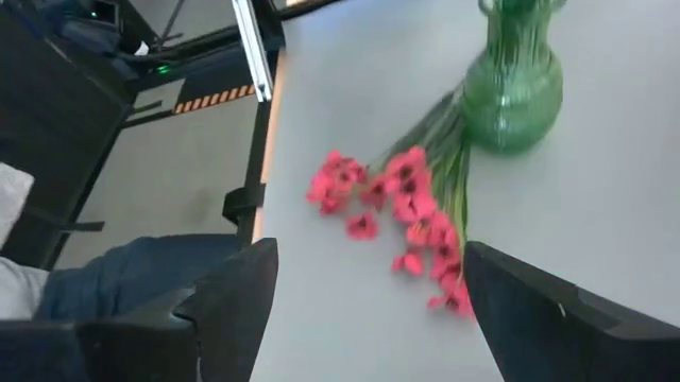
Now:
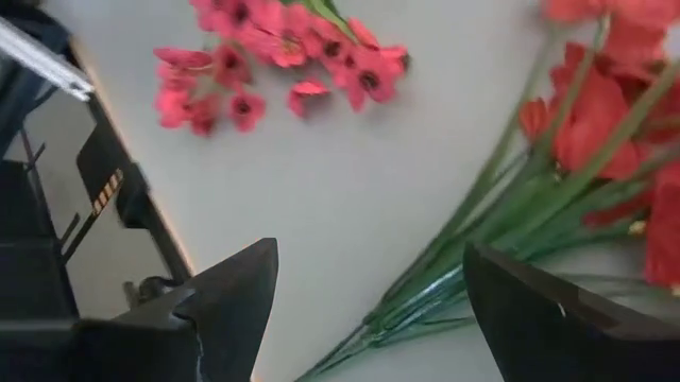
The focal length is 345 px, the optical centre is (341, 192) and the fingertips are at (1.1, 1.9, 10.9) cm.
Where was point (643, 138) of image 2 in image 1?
out of view
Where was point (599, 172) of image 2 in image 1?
out of view
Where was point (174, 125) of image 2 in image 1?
[312, 199]
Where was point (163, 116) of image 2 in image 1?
[310, 189]
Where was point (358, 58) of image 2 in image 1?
[455, 281]
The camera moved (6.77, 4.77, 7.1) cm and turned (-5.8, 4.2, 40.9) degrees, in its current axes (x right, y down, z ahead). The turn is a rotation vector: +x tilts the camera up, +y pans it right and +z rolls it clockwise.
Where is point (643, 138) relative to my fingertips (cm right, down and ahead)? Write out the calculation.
Match in image 1: out of view, so can't triangulate
Depth by eye: about 11.4 cm
Right of the camera = (x - centre x) * depth / focal length = (643 - 341) * 11.4 / 345 = 10.0 cm
Down from the camera = (y - centre y) * depth / focal length = (138 - 192) * 11.4 / 345 = -1.8 cm
Offset = (right, down, depth) - fingertips = (10.0, -1.8, 11.4) - (1.1, 1.9, 10.9) = (8.9, -3.7, 0.5) cm
Would closing now pinch that exact spot? no
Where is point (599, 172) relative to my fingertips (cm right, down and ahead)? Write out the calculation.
Match in image 1: out of view, so can't triangulate
Depth by eye: about 12.0 cm
Right of the camera = (x - centre x) * depth / focal length = (599 - 341) * 12.0 / 345 = 9.0 cm
Down from the camera = (y - centre y) * depth / focal length = (172 - 192) * 12.0 / 345 = -0.7 cm
Offset = (right, down, depth) - fingertips = (9.0, -0.7, 12.0) - (1.1, 1.9, 10.9) = (7.9, -2.6, 1.1) cm
Would closing now pinch that exact spot? no
